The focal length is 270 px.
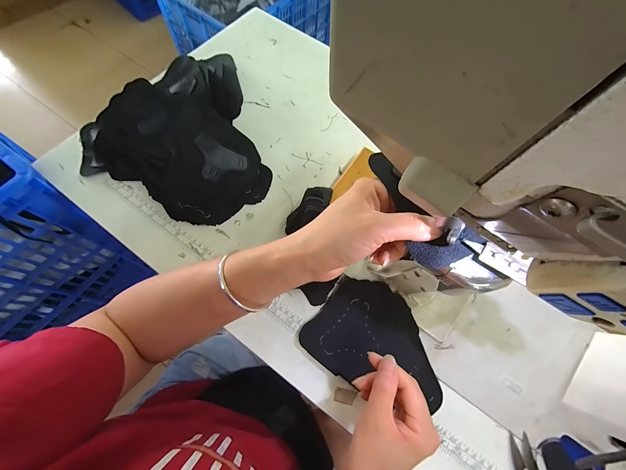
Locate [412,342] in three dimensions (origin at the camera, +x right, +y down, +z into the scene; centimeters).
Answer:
(13.0, 14.0, 35.6)

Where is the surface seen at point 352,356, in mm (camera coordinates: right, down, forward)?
(51, 155, 348)

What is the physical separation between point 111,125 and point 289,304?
0.382m

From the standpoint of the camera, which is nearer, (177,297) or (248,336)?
(177,297)

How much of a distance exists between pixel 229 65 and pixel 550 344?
2.189ft

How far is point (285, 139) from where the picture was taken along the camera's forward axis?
48.1cm

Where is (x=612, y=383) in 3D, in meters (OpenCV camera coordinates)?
(0.329, 0.163, 0.298)

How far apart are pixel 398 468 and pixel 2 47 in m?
1.879

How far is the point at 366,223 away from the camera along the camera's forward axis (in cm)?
19.8

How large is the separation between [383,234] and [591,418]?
34.9 centimetres

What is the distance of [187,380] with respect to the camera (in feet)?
1.518

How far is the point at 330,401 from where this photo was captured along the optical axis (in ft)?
1.108

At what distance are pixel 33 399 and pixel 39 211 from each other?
0.379m

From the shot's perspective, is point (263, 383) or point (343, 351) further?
point (263, 383)

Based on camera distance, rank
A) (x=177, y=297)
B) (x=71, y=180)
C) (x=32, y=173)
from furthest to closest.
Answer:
(x=71, y=180)
(x=32, y=173)
(x=177, y=297)

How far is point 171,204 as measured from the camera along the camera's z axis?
1.328 ft

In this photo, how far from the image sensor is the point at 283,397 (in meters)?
0.430

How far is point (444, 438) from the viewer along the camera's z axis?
1.073 ft

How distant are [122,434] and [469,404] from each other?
14.60 inches

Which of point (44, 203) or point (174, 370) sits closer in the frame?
point (44, 203)

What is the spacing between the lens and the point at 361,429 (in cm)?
25.1

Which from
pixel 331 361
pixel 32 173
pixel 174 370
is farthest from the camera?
pixel 174 370

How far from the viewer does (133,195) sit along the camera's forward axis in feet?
1.403
